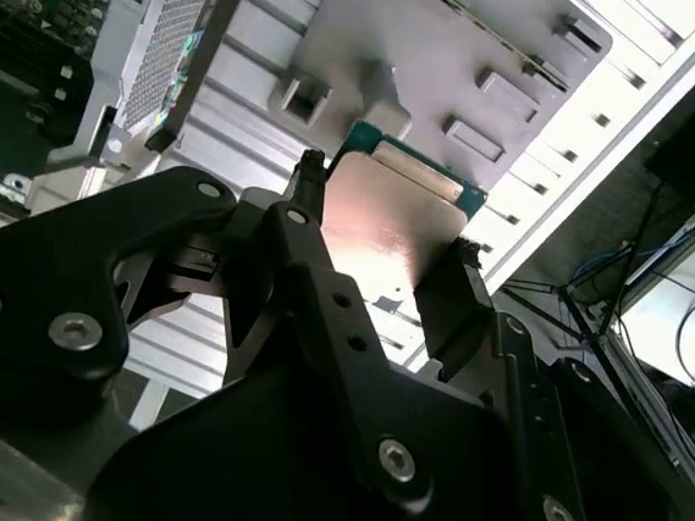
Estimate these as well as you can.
how far away is pixel 3,399 from the camera in this shot
(Unit: millimeters) Just the number. 57
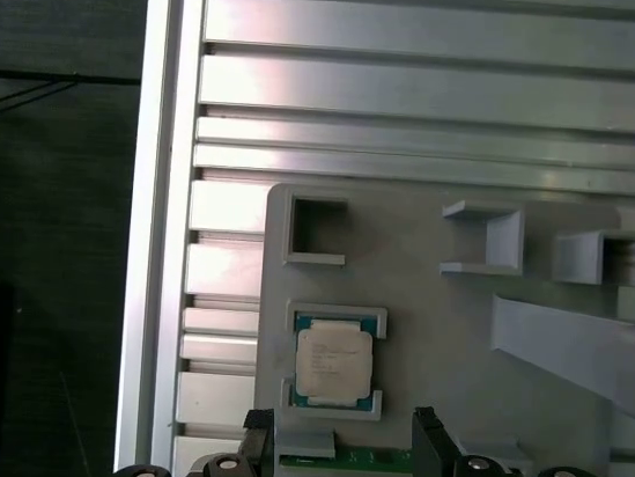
how far away is pixel 390,85 from the camera in this shot
(Unit: millimeters) Just the number. 291
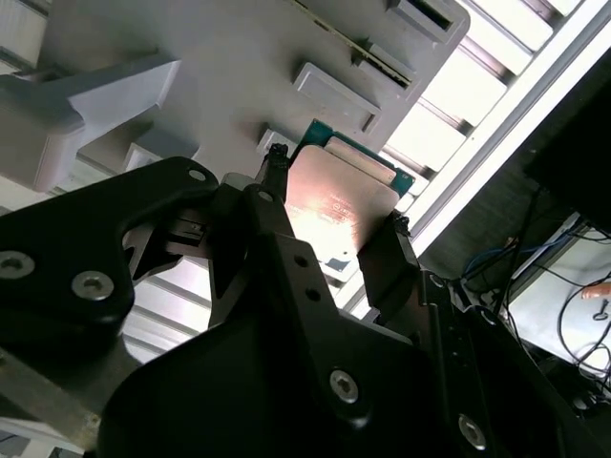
how far away is pixel 254,341 from the camera in this shot
(Unit: millimeters) Just the number. 72
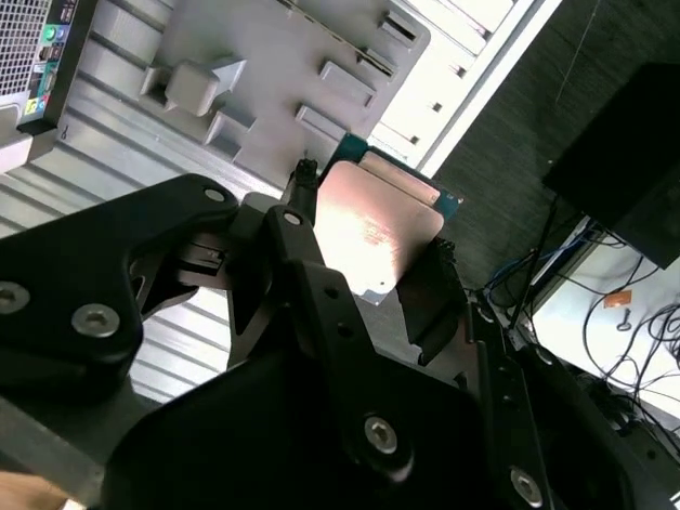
how far away is pixel 412,221 from the camera in this shot
(Unit: millimeters) Just the number. 142
